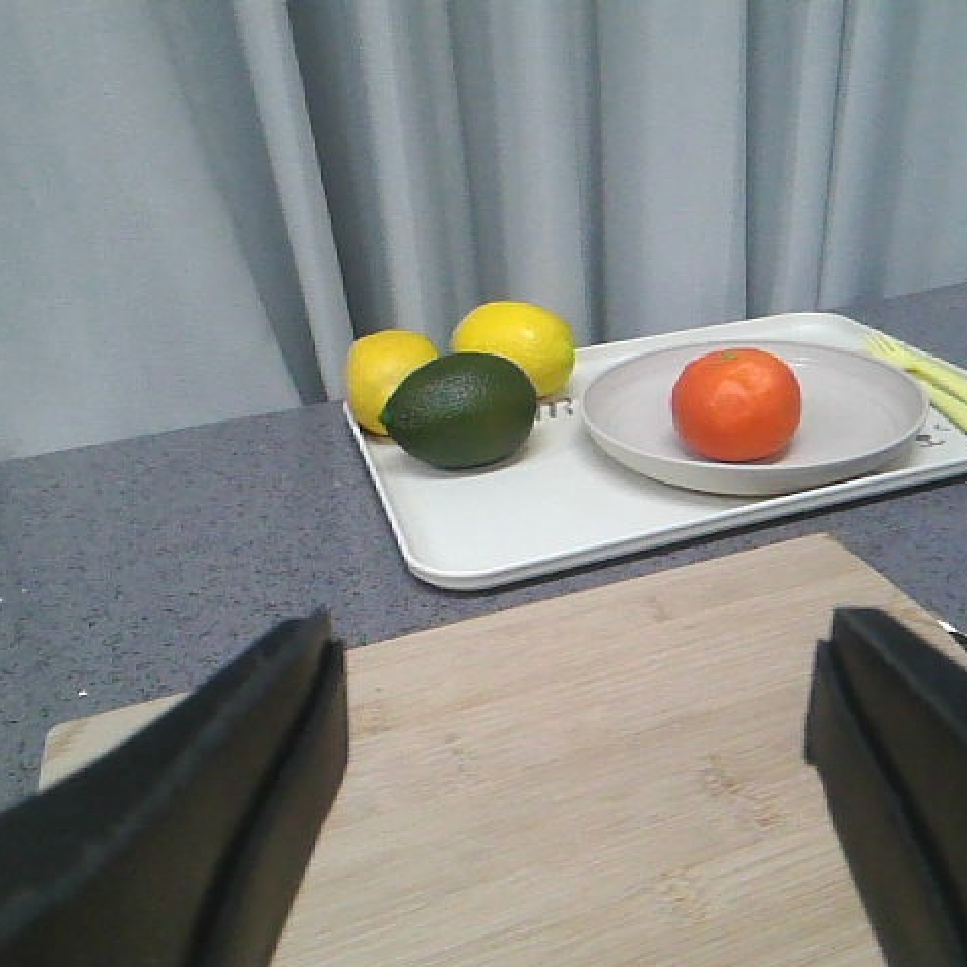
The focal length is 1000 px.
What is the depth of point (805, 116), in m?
0.729
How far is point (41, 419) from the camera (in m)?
0.617
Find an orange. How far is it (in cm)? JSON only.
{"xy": [734, 401], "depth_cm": 51.8}
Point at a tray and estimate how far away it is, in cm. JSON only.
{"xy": [555, 508], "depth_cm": 51.8}
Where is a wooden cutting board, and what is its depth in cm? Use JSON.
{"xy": [582, 791], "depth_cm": 32.0}
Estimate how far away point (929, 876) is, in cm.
8.6
